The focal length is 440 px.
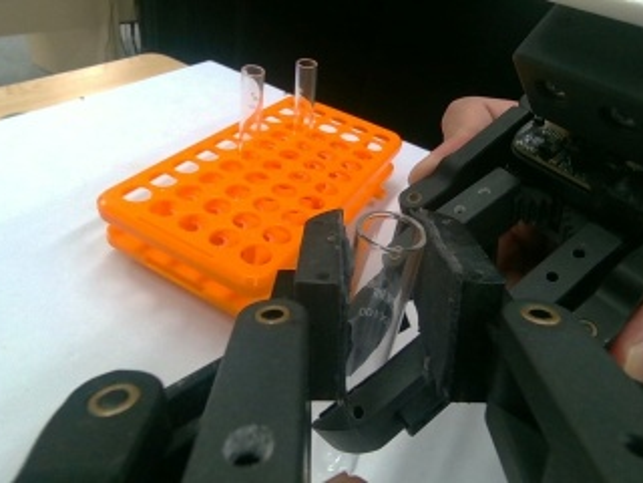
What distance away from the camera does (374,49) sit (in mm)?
1044

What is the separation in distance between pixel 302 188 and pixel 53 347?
0.177 metres

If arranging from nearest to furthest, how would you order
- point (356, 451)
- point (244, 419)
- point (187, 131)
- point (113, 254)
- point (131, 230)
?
point (244, 419)
point (356, 451)
point (131, 230)
point (113, 254)
point (187, 131)

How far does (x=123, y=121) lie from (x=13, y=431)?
30.9 centimetres

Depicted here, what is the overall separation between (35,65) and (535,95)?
232.6 centimetres

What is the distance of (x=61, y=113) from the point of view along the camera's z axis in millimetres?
423

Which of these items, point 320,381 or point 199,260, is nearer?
point 320,381

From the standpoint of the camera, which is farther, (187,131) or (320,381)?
(187,131)

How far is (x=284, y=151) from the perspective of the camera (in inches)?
13.66

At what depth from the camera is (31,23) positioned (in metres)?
1.442

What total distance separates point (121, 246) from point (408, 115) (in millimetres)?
902

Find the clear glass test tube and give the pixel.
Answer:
(378,288)

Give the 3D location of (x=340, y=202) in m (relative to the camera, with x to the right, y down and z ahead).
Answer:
(0.014, -0.028, 0.306)

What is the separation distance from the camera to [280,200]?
0.967ft

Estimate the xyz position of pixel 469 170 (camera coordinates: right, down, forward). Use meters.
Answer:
(0.047, -0.023, 0.138)

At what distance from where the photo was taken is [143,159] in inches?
15.28

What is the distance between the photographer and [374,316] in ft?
0.300

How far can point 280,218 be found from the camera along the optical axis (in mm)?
281
